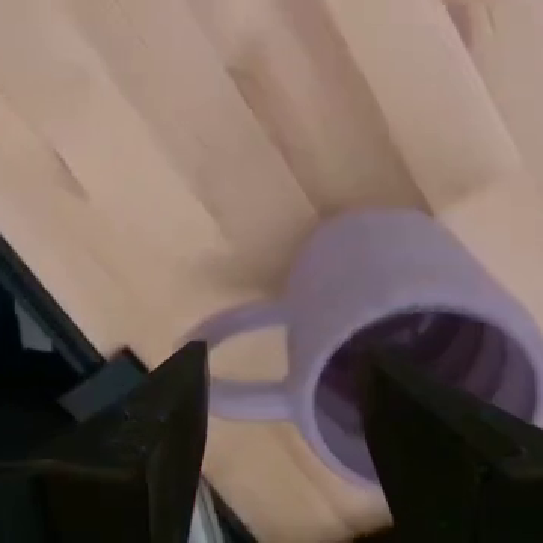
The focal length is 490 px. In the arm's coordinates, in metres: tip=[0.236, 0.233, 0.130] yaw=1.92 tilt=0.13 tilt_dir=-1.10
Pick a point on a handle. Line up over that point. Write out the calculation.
Handle: pixel (242, 400)
Spot straight below the gripper: (299, 207)
Error right in the image: about -0.017 m
Error up in the image: about -0.046 m
Image right, in the arm's axes = (cos(yaw), sin(yaw)) = (cos(1.92), sin(1.92)) = (-0.342, 0.940)
Image up, in the arm's axes = (-sin(yaw), cos(yaw)) = (-0.940, -0.342)
Move = error right * image right + error up * image up = -0.017 * (-0.342, 0.940) + (-0.046) * (-0.940, -0.342) = (0.049, 0.000) m
Goal = tip + move = (0.236, 0.233) + (0.049, 0.000) = (0.285, 0.233) m
Distance to move = sqrt(0.049^2 + 0.000^2) = 0.049 m
Lined up before the move (within 0.02 m)? 0.049 >= 0.02, so no
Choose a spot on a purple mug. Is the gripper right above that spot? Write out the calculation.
Purple mug: pixel (389, 285)
Spot straight below the gripper: (299, 207)
Error right in the image: about 0.029 m
Error up in the image: about -0.002 m
Image right, in the arm's axes = (cos(yaw), sin(yaw)) = (cos(1.92), sin(1.92)) = (-0.342, 0.940)
Image up, in the arm's axes = (-sin(yaw), cos(yaw)) = (-0.940, -0.342)
Move = error right * image right + error up * image up = 0.029 * (-0.342, 0.940) + (-0.002) * (-0.940, -0.342) = (-0.008, 0.028) m
Goal = tip + move = (0.236, 0.233) + (-0.008, 0.028) = (0.228, 0.261) m
Distance to move = sqrt((-0.008)^2 + 0.028^2) = 0.029 m
Lined up (within 0.02 m)? 0.029 >= 0.02, so no
